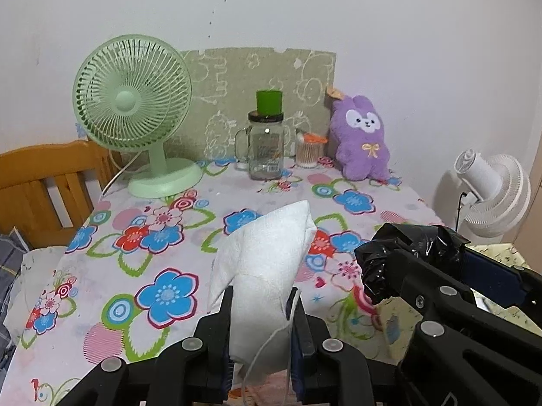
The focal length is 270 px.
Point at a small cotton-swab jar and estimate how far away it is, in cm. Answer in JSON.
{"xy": [309, 145], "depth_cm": 56.8}
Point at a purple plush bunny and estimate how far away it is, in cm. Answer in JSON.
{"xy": [362, 153], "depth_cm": 53.7}
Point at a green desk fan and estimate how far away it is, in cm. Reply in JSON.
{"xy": [132, 86], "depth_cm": 34.0}
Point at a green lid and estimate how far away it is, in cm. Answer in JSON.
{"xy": [269, 100], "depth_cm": 47.0}
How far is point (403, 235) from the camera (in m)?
0.117
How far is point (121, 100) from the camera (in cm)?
34.4
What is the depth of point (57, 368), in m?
0.207
